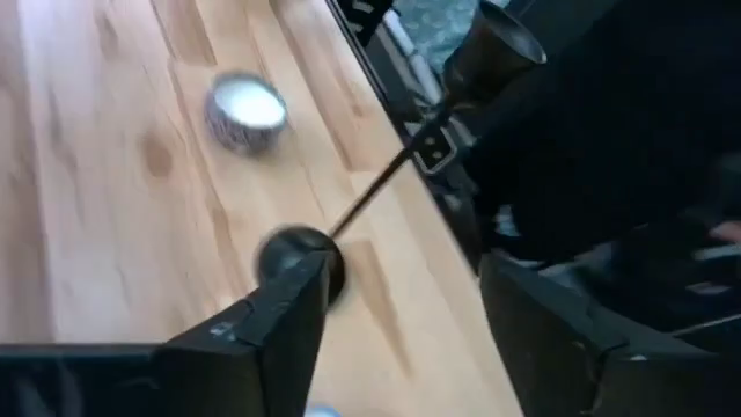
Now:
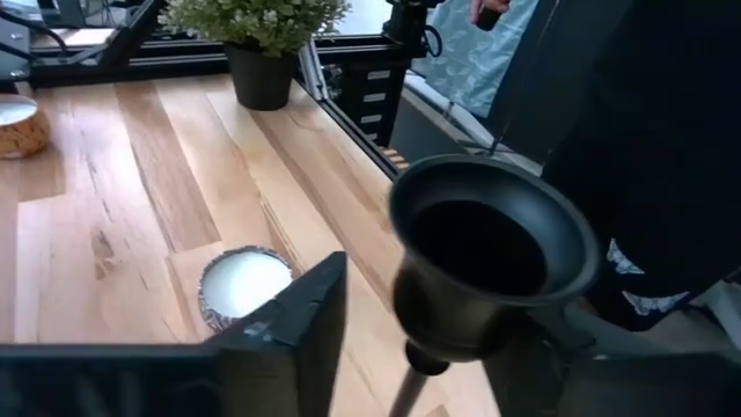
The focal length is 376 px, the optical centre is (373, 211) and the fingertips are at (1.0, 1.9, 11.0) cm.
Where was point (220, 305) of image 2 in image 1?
[227, 110]
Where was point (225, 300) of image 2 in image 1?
[230, 108]
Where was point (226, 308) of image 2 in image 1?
[230, 114]
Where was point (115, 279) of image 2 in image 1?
[121, 61]
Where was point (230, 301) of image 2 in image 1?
[234, 110]
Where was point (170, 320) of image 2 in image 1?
[171, 111]
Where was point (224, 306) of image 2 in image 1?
[228, 111]
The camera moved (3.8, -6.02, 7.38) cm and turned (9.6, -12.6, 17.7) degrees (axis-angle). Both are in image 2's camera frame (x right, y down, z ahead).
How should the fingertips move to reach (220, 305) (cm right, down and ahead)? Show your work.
Match in image 1: (227, 110)
Lens distortion: small
Without the rotation = (227, 110) rotated by (-9.6, 12.6, -17.7) degrees = (305, 211)
Parallax in y = 211 - 305 = -94 px
Pixels from centre = 211 - 211 = 0 px
Depth = (focal length * move down - pixels from centre * move ahead) / parallax = (376 * (-6.02) - 0 * 7.38) / (-94) = (-2263.52 - 0) / (-94) = -2263.52 / (-94) = 24.1 cm
Right of the camera = (x - centre x) * depth / focal length = (220 - 373) * 24.1 / 376 = -9.8 cm
Down from the camera = (y - centre y) * depth / focal length = (305 - 211) * 24.1 / 376 = 6.0 cm
From the fingertips = (right, down, depth) - fingertips = (-9.8, 6.0, 24.1) - (1.0, 1.9, 11.0) = (-10.8, 4.1, 13.1) cm
Between the fingers? no
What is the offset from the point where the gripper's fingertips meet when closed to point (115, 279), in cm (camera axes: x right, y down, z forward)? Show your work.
Match in image 1: (121, 61)
Lens distortion: small
Without the rotation = (121, 61) rotated by (-9.6, 12.6, -17.7) degrees = (213, 201)
Parallax in x = 213 - 115 = 98 px
Pixels from centre = 213 - 373 = -160 px
Depth = (focal length * move right - pixels from centre * move ahead) / parallax = (376 * 3.8 - (-160) * 7.38) / 98 = (1428.8 - (-1180.8)) / 98 = 2609.6 / 98 = 26.6 cm
Right of the camera: about -18.5 cm
Down from the camera: about 4.9 cm
From the fingertips = (right, down, depth) - fingertips = (-18.5, 4.9, 26.6) - (1.0, 1.9, 11.0) = (-19.5, 3.0, 15.6) cm
Between the fingers? no
